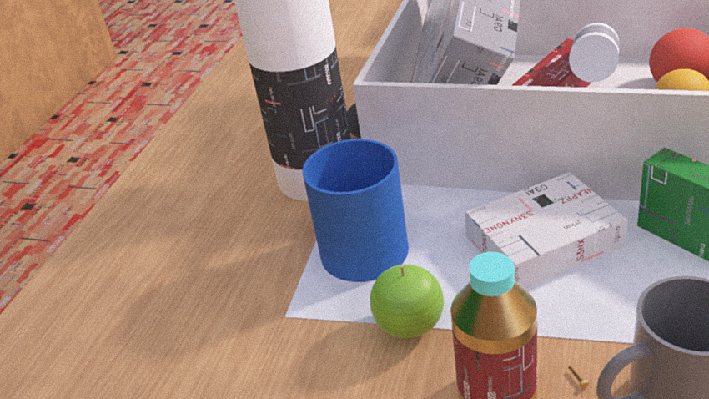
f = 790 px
Is the box located at (547, 228) at less than 0.3 m from the camera? Yes or no?
no
distance from camera to the bottle located at (595, 53)? No need to be exact.
0.8 m
Answer this for the image: the surface at (651, 205) closer to the camera than the surface at (198, 81)? Yes or no?
yes
I need to know which of the surface at (7, 300) and the mug located at (360, 217) is farther from the camera.
the surface at (7, 300)
Quick one: depth of the surface at (37, 255)? No need to be exact.
2.1 m
Distance of the surface at (35, 52) from the lens? No need to be exact.
2.6 m
